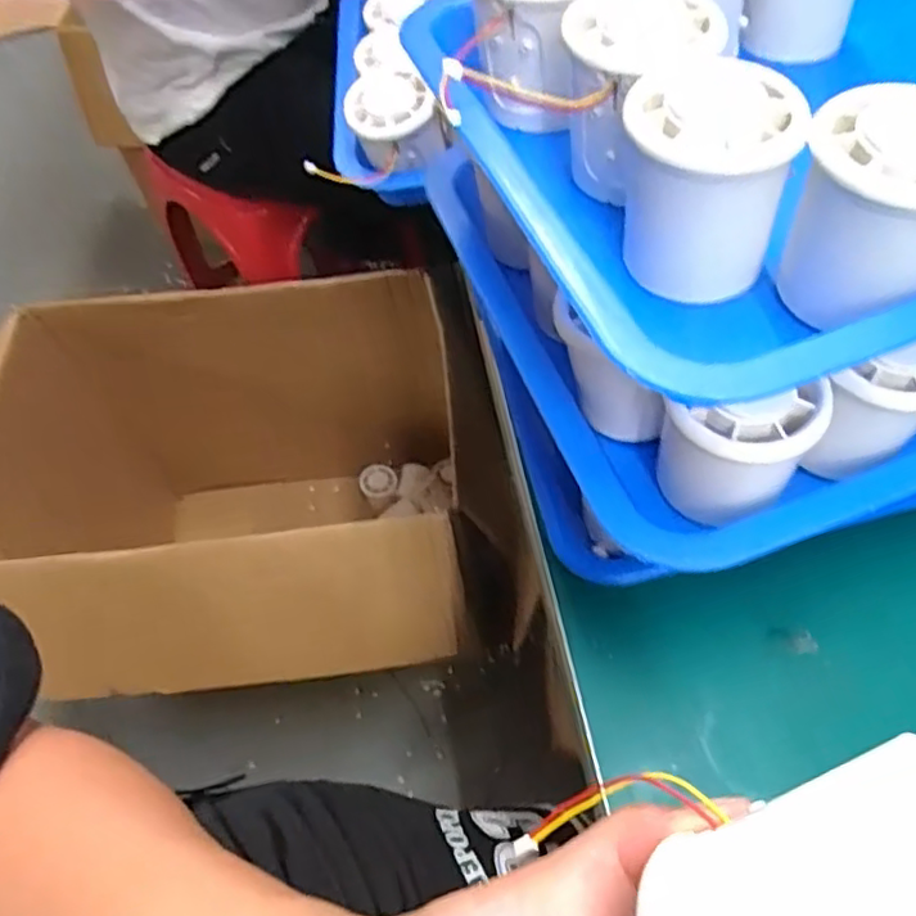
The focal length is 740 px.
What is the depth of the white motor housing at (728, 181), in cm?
25.2
